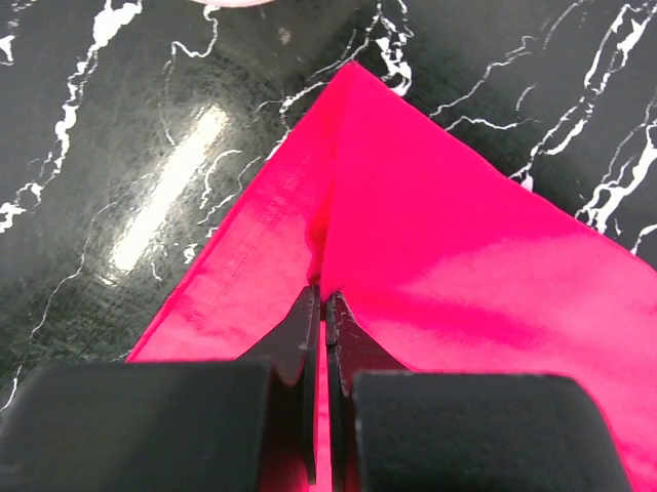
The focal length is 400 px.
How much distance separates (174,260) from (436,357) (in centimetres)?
17.8

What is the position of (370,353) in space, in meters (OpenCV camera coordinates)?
(0.009, 0.023, 0.090)

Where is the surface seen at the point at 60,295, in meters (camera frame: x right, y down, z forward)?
(-0.162, 0.028, 0.238)

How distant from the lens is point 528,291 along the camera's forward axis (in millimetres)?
253

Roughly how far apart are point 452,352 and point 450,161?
0.408 ft

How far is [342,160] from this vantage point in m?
0.225

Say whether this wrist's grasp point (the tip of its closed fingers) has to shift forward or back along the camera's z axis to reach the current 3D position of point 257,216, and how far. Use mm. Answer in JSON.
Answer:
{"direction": "forward", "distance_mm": 83}

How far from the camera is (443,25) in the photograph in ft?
0.686

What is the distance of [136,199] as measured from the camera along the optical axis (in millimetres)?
224

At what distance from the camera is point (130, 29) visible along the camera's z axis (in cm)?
19.9

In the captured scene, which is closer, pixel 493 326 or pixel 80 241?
pixel 80 241

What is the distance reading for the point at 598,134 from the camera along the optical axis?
0.767 ft

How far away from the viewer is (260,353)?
0.285 feet

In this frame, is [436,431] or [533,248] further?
[533,248]

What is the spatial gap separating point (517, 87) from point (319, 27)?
114mm

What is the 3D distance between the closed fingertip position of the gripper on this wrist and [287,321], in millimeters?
42

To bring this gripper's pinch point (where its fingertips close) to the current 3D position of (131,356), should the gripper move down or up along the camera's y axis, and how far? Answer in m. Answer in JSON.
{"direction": "down", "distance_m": 0.048}

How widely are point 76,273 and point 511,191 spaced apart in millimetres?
262

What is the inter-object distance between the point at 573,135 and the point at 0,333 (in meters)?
0.365

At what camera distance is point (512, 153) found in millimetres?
233

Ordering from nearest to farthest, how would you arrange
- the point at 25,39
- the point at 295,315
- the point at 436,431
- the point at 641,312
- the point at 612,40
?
the point at 436,431
the point at 295,315
the point at 25,39
the point at 612,40
the point at 641,312

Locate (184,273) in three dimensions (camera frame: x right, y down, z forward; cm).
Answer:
(-8.7, 1.4, 23.9)

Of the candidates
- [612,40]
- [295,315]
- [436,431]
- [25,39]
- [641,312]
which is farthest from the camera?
[641,312]

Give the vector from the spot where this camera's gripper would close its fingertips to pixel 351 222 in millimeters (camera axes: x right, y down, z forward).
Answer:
(14, -35, 83)

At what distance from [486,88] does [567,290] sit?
0.451 ft

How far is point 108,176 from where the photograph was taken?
220 millimetres

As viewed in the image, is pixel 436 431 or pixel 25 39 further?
pixel 25 39
